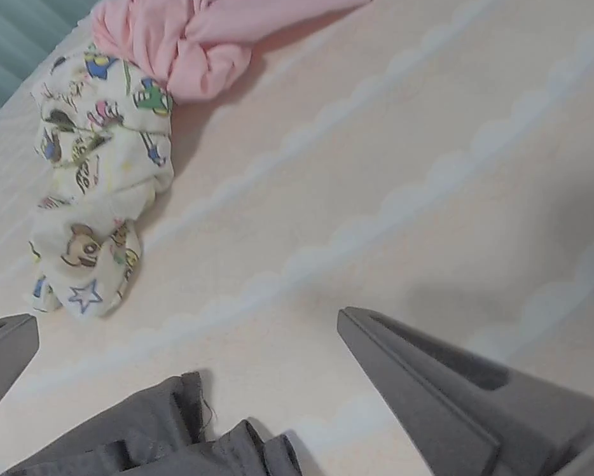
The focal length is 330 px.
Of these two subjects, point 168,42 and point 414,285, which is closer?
point 414,285

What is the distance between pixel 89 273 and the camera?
19.8cm

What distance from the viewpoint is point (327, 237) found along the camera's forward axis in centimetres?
18.5

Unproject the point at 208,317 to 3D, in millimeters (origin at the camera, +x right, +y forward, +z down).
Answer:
(-50, 193, 48)

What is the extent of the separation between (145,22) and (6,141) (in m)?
0.670

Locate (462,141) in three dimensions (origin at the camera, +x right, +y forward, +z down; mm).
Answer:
(89, 171, -45)

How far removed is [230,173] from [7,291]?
1.041ft

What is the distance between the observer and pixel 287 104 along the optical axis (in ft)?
0.756

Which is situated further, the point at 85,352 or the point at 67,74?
the point at 67,74

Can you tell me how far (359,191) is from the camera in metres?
0.186

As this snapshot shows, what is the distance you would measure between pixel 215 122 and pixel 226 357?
181 mm

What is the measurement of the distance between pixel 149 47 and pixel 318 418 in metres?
0.286

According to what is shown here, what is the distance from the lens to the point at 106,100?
221 mm

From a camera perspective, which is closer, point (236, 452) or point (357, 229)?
point (236, 452)

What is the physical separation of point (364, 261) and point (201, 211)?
11.7cm

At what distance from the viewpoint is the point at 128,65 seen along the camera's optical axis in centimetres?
23.0

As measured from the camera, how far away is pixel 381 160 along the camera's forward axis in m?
0.186

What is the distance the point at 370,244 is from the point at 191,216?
12.5 centimetres

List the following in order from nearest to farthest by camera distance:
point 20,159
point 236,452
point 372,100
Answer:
point 236,452 < point 372,100 < point 20,159

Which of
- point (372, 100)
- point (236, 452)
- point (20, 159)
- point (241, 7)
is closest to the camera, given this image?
point (236, 452)

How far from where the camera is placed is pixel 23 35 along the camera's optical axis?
0.901m

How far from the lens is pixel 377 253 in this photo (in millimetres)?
172

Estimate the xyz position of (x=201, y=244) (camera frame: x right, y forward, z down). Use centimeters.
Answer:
(-6.2, 21.5, 0.6)
